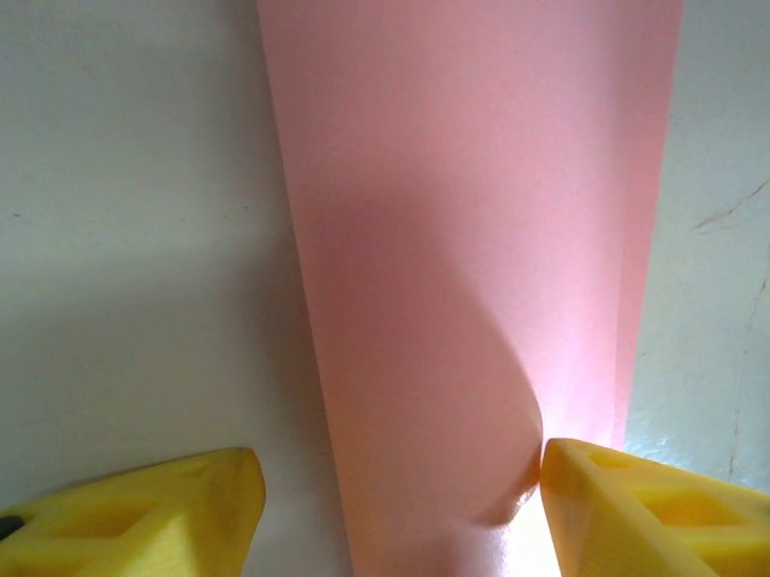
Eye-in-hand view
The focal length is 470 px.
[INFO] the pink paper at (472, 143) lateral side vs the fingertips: right
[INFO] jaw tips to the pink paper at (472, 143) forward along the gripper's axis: 1.9 cm
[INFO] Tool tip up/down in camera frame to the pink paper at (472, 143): up
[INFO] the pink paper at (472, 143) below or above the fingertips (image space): above
